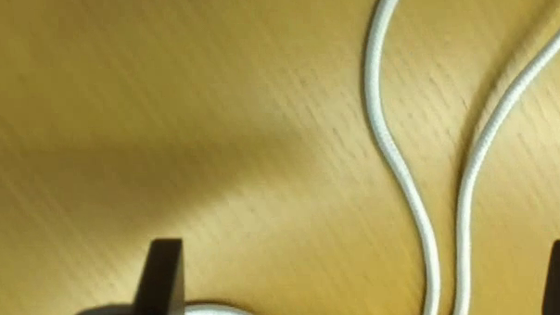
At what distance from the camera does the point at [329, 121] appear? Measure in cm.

27.9 centimetres.

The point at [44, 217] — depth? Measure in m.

0.262 metres.

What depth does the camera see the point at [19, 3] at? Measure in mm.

250 millimetres.

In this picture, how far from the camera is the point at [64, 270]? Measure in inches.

10.5 inches.

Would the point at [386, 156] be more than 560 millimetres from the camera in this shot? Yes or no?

No.

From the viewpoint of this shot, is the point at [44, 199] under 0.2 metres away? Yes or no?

No.

